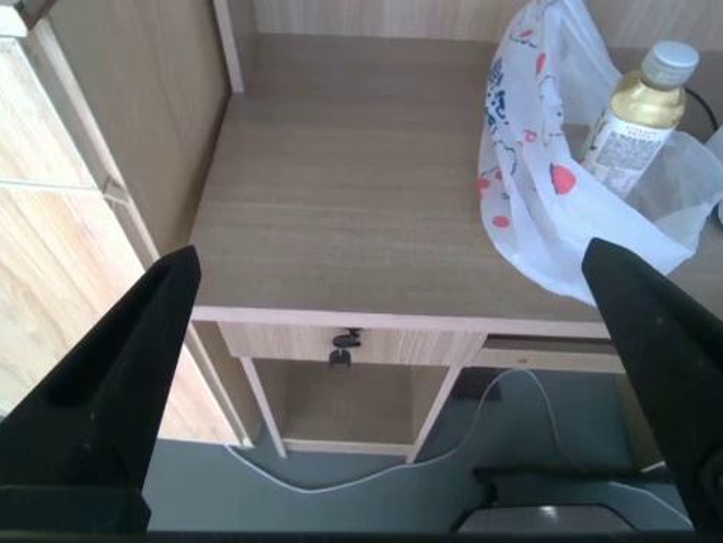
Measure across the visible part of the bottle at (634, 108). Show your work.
True span ≈ 5.9 cm
Endpoints: (614, 94), (670, 132)
Apparent span = √((670 - 614)² + (132 - 94)²) = 68 px
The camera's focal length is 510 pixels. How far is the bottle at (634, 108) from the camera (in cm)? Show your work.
Distance = focal length · true span / apparent span = 510 · 5.9 / 68 = 44.2 cm
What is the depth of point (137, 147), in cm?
43.9
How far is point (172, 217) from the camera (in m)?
0.523
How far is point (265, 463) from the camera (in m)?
1.061
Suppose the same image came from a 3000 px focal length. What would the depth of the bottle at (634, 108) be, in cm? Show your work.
Distance = focal length · true span / apparent span = 3000 · 5.9 / 68 = 260.3 cm
